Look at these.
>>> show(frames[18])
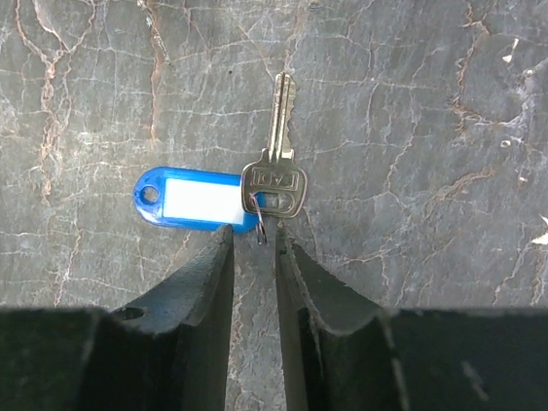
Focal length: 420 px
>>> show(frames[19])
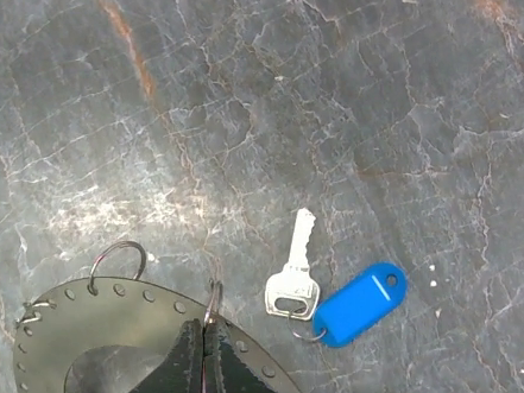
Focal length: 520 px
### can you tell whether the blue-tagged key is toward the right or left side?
right

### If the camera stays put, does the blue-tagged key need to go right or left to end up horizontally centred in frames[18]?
right

